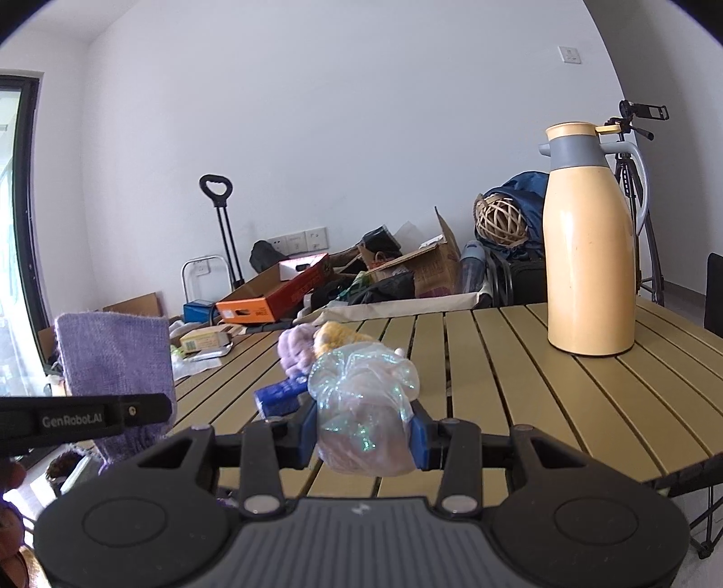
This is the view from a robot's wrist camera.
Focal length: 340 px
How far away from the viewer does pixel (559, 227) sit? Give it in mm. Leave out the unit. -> 373
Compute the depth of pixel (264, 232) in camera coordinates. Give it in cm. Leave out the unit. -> 135.2
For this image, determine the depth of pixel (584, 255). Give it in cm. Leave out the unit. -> 35.2
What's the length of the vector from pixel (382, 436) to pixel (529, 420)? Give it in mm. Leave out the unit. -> 237
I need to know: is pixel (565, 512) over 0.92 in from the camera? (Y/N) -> Y
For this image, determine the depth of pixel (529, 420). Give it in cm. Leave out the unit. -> 29.0
